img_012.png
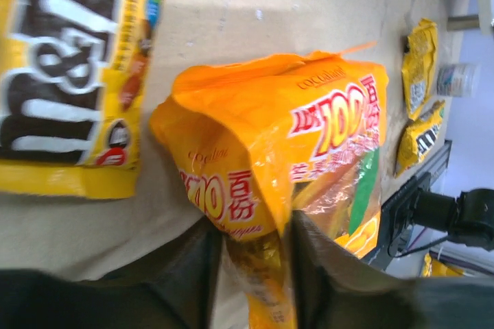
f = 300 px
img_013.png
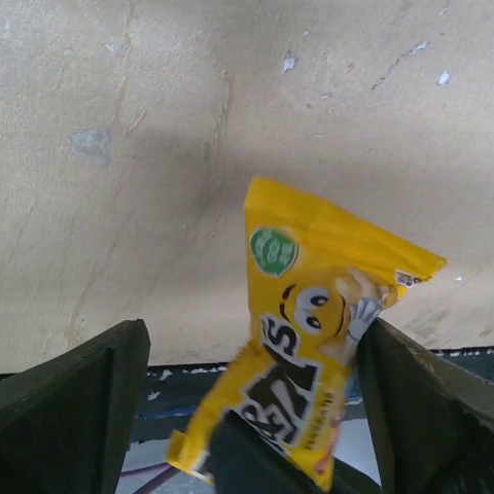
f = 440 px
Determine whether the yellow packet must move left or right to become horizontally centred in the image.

left

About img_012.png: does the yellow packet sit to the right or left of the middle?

right

